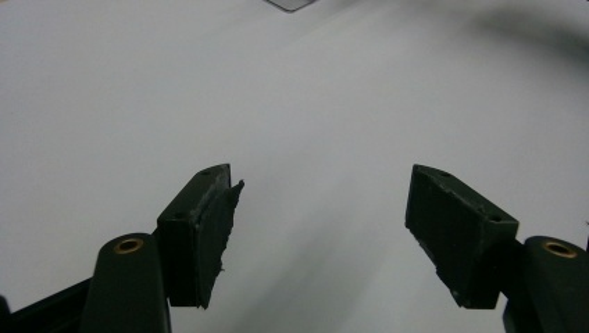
From the viewpoint of this photo, the spot at pixel (585, 121) is 27.4 cm away.
The z-distance from the camera to the spot at pixel (557, 207) is 21.5 cm.
The camera is separated from the spot at pixel (111, 200) by 18.0 cm.
Between the spot at pixel (234, 89) and the spot at pixel (53, 183), the lens is nearest to the spot at pixel (53, 183).
Between the spot at pixel (111, 200) and the spot at pixel (557, 207), the distance is 30.1 cm.
From the look of it, the spot at pixel (570, 197) is 22.1 cm from the camera.
Relative to the camera, the spot at pixel (410, 164) sits at a depth of 22.2 cm.
